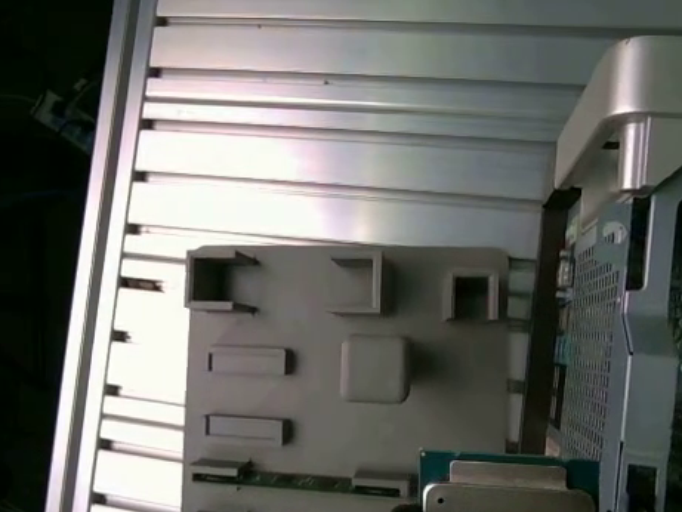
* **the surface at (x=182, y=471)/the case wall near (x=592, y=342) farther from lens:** the surface at (x=182, y=471)
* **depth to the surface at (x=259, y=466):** 381 mm
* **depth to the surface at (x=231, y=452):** 385 mm
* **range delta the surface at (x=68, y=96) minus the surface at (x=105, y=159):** 865 mm
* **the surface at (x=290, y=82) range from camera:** 428 mm
